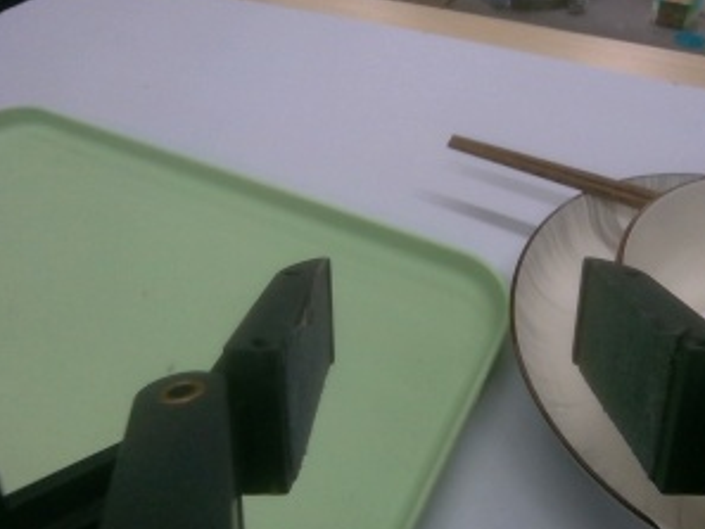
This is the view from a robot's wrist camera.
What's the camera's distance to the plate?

212 millimeters

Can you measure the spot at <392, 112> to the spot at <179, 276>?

170 millimeters

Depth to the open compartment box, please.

no open compartment box in this image

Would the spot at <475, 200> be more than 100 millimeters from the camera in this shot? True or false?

true

